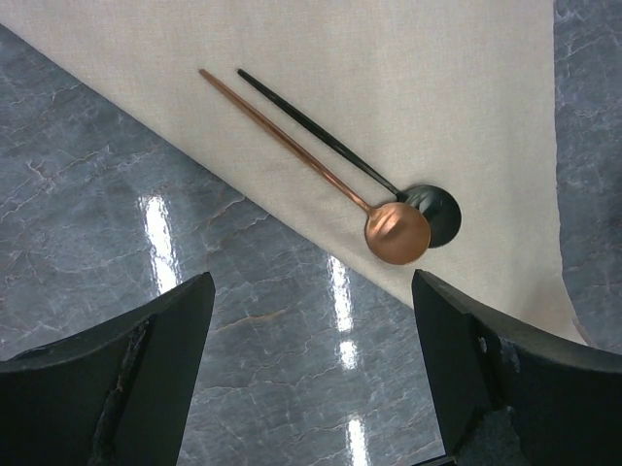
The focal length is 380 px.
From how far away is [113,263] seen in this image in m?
0.269

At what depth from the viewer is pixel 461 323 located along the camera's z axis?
9.9cm

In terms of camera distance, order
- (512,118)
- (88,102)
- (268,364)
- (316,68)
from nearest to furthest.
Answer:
(88,102) < (316,68) < (268,364) < (512,118)

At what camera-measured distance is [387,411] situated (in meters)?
0.349

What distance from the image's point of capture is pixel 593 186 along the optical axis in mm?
371

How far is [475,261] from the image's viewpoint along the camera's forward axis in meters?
0.346

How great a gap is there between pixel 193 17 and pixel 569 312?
1.419 ft

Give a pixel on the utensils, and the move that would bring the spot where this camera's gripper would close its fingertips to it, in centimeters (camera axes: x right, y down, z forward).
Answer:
[394, 228], offset (6.3, -2.3, 15.1)

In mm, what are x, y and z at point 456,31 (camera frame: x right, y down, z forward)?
(113, -165, 306)

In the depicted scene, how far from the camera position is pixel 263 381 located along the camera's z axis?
1.026 feet

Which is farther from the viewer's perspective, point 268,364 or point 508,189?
point 508,189

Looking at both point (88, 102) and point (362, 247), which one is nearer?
point (88, 102)

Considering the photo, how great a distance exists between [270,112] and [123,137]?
0.103 metres

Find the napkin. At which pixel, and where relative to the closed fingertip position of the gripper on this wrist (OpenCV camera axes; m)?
(408,78), offset (0.075, -0.143, 0.153)

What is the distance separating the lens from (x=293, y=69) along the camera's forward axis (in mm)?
278

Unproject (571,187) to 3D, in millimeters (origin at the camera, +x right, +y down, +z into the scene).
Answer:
(247, -45, 364)

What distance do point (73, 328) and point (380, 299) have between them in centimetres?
23.7

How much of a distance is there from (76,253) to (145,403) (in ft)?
0.707

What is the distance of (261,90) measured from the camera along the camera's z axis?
27.3 centimetres
